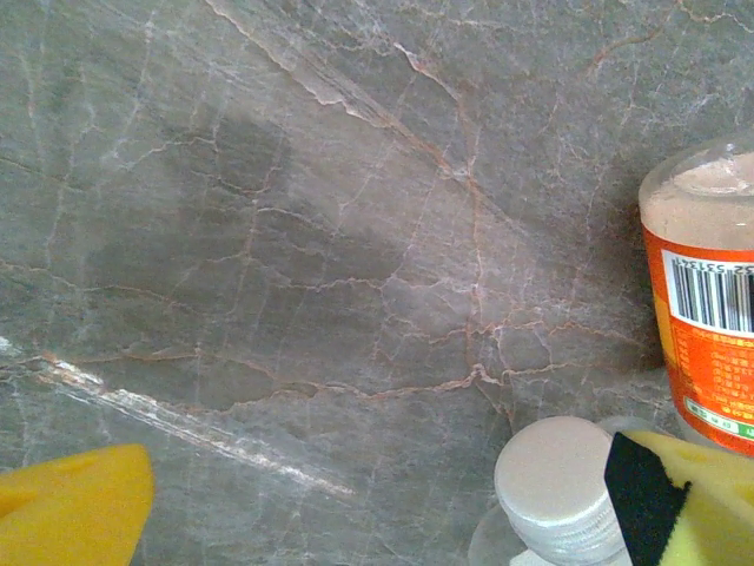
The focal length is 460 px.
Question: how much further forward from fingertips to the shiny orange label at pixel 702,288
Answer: 4.3 centimetres

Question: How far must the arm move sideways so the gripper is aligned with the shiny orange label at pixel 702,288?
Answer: 8.7 centimetres to the right

